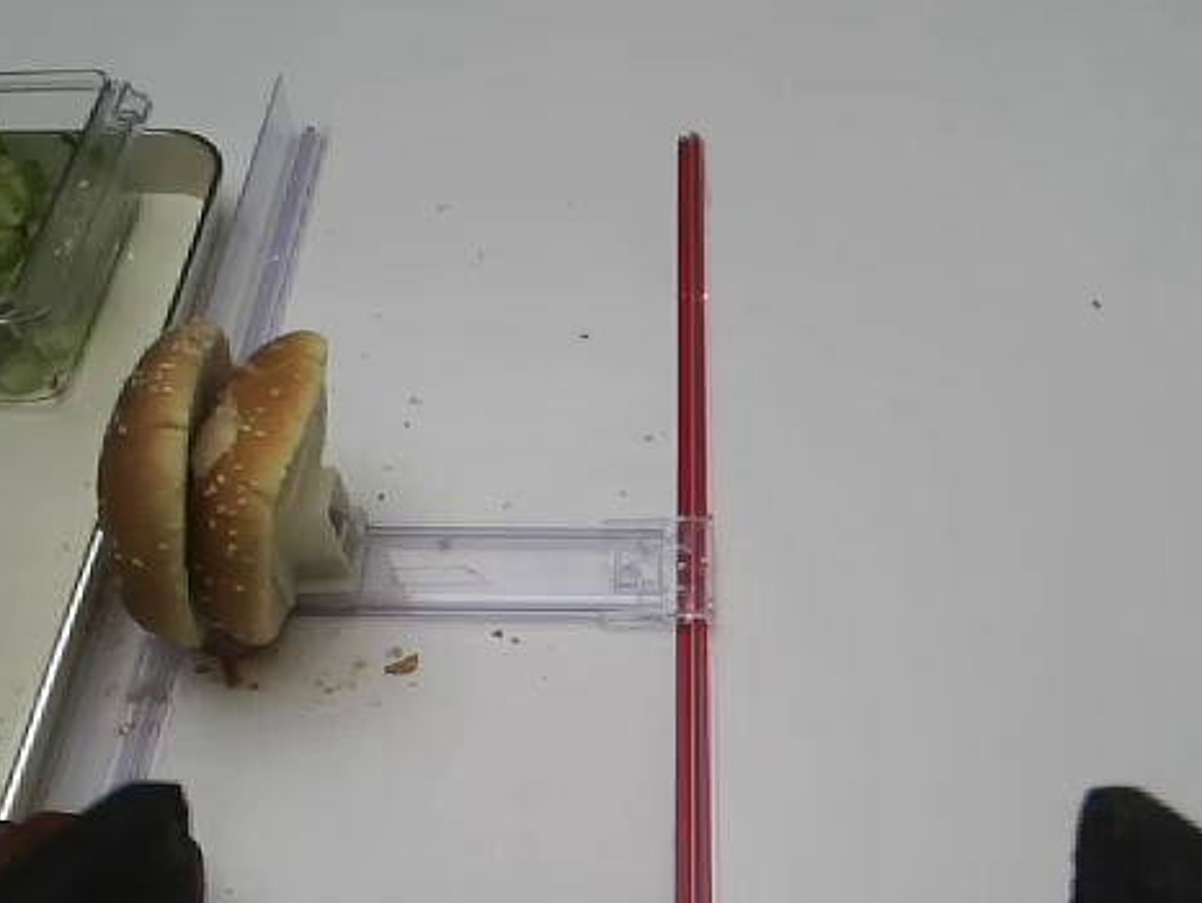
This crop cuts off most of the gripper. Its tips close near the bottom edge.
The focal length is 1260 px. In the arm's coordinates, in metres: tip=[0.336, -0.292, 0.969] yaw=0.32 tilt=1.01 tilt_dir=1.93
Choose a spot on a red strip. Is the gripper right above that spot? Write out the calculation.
Red strip: at (695, 870)
Spot straight below the gripper: below the image
Offset right in the image ≈ 0.004 m
Offset up in the image ≈ 0.087 m
Image right, in the arm's axes = (cos(yaw), sin(yaw)) = (cos(0.32), sin(0.32)) = (0.949, 0.315)
Image up, in the arm's axes = (-sin(yaw), cos(yaw)) = (-0.315, 0.949)
Move = offset right × image right + offset up × image up = 0.004 × (0.949, 0.315) + 0.087 × (-0.315, 0.949) = (-0.024, 0.084) m
Target = tip + move = (0.336, -0.292) + (-0.024, 0.084) = (0.312, -0.208) m
Distance to move = √((-0.024)² + 0.084²) = 0.087 m
Lined up (within 0.02 m)? 0.087 ≥ 0.02, so no
